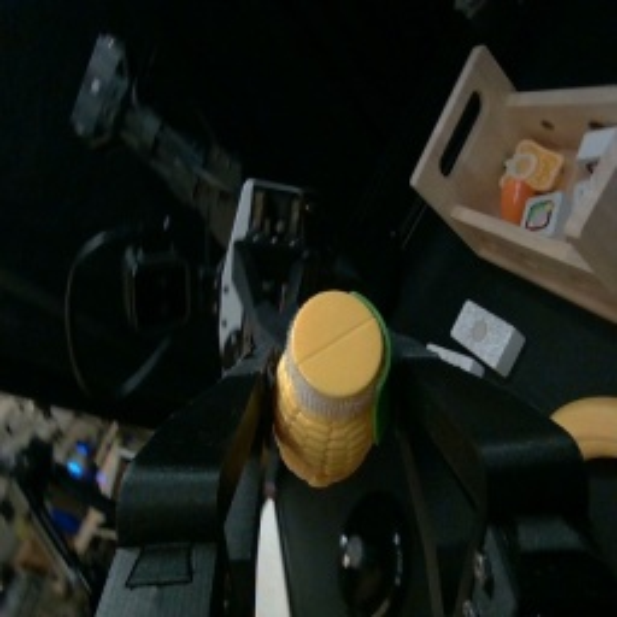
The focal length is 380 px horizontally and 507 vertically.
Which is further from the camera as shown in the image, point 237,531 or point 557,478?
point 237,531

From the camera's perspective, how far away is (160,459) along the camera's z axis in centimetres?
7.7

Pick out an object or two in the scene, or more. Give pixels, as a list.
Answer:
- cob (331, 382)

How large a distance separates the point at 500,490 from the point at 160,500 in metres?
0.06

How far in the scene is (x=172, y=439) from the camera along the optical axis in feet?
0.27

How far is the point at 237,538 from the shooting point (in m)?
0.10

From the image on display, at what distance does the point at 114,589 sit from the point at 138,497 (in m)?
0.01

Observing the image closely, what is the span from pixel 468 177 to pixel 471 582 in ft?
1.39

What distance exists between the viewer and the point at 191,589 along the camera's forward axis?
0.07 meters

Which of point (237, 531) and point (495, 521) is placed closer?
point (495, 521)

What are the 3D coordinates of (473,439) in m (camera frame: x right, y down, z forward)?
(0.034, 0.020, 0.076)

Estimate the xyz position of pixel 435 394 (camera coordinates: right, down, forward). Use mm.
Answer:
(32, 16, 94)

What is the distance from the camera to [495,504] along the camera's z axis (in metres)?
0.07

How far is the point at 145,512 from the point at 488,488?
0.07 metres

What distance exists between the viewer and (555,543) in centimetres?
6.8

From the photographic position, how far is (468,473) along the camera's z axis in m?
0.08

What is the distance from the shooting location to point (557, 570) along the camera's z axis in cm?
6.5
